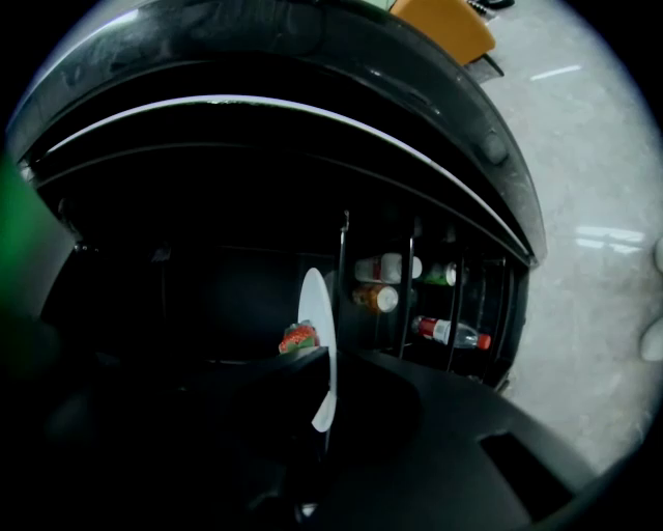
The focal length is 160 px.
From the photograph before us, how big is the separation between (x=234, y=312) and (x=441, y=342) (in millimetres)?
507

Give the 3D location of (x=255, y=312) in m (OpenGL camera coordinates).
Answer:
(-0.170, -0.102, -0.317)

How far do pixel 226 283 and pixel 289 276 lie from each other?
0.463ft

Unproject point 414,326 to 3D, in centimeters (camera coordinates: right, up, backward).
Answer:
(24.5, -17.7, -41.7)

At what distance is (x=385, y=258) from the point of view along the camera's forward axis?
290 mm

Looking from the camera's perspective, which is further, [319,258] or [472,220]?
[319,258]

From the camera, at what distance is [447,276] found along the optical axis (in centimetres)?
33.8

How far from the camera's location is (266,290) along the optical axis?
325mm

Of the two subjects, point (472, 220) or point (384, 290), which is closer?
point (472, 220)

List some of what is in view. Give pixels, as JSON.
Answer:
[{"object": "strawberry", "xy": [298, 338]}]

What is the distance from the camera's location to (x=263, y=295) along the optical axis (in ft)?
1.059

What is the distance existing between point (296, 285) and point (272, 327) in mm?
110

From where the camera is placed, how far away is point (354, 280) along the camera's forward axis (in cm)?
38.6

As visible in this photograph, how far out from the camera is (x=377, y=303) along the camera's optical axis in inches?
11.92

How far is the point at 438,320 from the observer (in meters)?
0.362

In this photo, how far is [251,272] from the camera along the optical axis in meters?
0.315

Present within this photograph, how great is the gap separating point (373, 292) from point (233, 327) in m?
0.317
